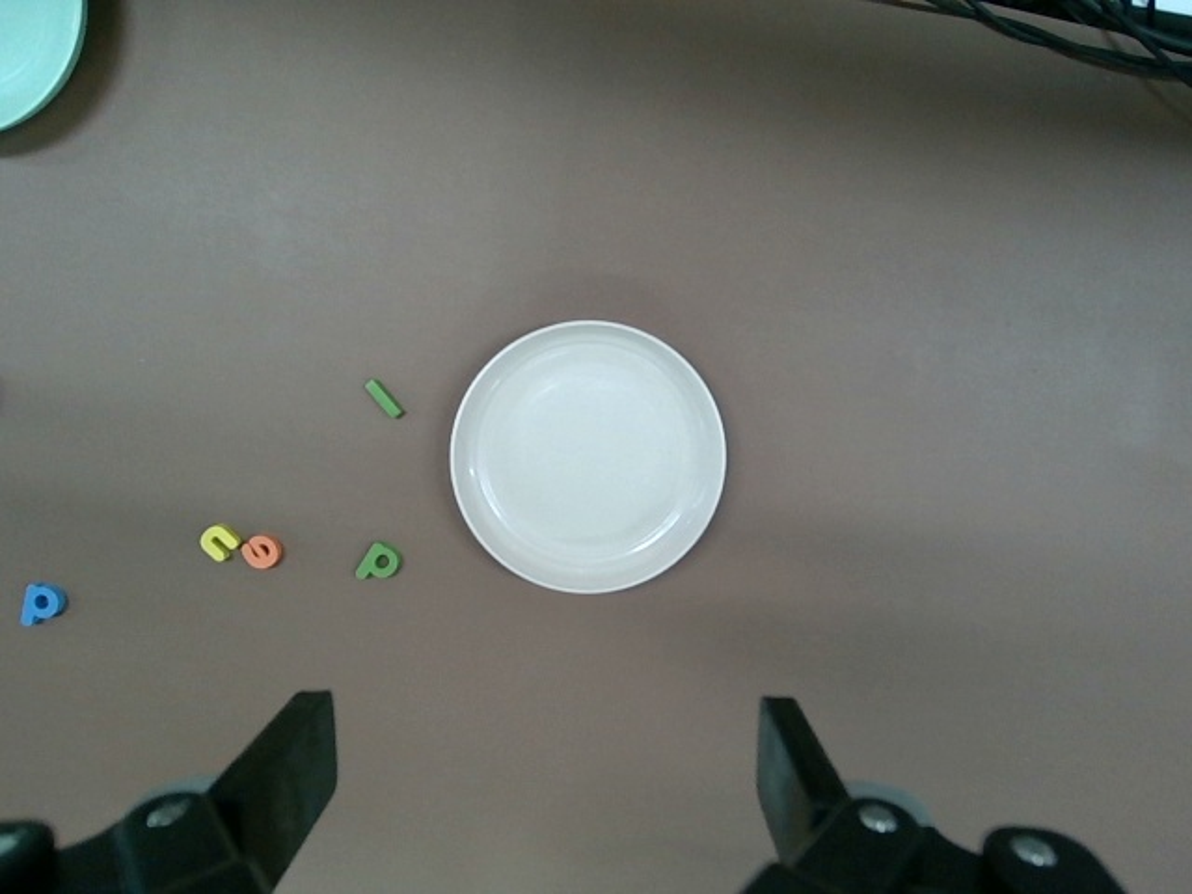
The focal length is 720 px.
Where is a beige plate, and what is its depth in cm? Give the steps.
Pixel: (591, 455)
Edge pixels: (449, 457), (725, 457)
Size in pixels = 725 - 449 = 276 px
Real size: about 19.8 cm
Distance = focal length * real size / size in pixels = 720 * 19.8 / 276 = 51.7 cm
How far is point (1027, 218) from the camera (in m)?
0.526
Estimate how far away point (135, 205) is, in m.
0.515
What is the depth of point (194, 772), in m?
0.573
